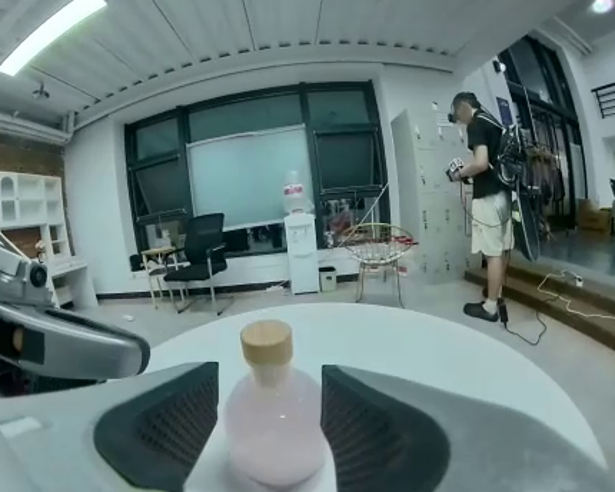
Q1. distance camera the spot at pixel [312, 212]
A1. Its depth is about 93.7 in.

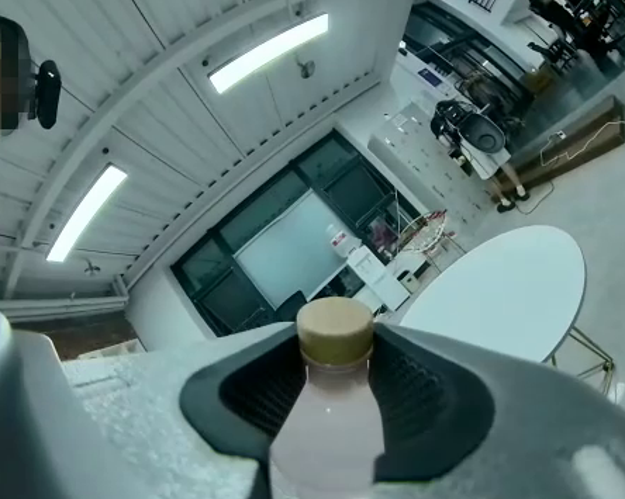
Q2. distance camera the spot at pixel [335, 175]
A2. Its depth is about 128.4 in.

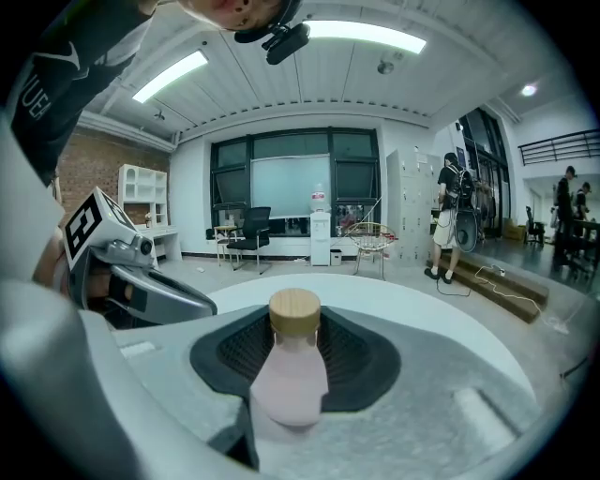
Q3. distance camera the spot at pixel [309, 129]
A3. Its depth is about 100.0 in.

